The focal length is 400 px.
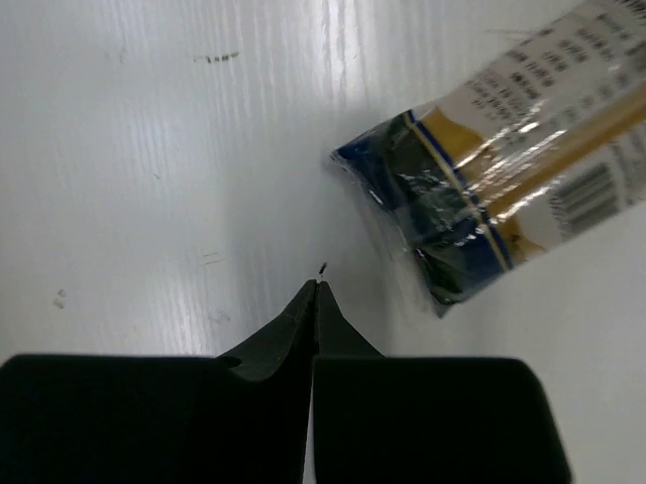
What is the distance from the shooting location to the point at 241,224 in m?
0.154

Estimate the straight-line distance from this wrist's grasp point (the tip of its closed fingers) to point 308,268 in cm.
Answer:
1.3

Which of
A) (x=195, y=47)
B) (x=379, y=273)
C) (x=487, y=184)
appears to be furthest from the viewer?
(x=379, y=273)

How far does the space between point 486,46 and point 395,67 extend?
0.033 m

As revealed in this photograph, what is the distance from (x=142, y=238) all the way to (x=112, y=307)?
3.4 centimetres

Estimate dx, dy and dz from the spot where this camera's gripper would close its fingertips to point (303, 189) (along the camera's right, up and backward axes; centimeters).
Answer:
(-0.5, 3.8, -0.2)

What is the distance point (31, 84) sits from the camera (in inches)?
5.53

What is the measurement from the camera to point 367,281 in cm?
16.1

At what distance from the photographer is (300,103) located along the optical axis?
0.143m

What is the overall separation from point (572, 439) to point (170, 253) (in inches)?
7.82

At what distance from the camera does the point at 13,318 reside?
16.4 centimetres

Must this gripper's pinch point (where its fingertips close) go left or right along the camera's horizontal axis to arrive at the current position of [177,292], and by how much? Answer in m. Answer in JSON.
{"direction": "left", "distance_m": 0.058}

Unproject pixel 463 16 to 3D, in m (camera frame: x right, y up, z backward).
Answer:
(0.046, 0.077, -0.136)

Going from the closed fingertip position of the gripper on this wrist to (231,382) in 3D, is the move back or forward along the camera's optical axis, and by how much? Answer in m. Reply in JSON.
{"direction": "back", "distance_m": 0.109}

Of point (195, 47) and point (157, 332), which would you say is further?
point (157, 332)

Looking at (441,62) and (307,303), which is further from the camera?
(441,62)

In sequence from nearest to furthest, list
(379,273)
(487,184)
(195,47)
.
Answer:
(487,184), (195,47), (379,273)

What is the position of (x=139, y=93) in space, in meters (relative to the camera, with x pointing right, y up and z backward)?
(-0.069, 0.053, -0.142)

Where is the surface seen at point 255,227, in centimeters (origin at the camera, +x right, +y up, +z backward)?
(-3.0, 0.5, -15.5)

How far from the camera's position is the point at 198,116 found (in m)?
0.144

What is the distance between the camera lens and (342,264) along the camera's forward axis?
6.26 inches

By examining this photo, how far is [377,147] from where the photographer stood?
0.422 feet

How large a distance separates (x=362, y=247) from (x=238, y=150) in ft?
0.197

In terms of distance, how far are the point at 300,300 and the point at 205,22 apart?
10.1 centimetres

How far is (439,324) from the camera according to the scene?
0.166 metres

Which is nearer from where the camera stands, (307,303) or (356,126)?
(307,303)

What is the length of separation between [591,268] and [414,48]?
0.113m
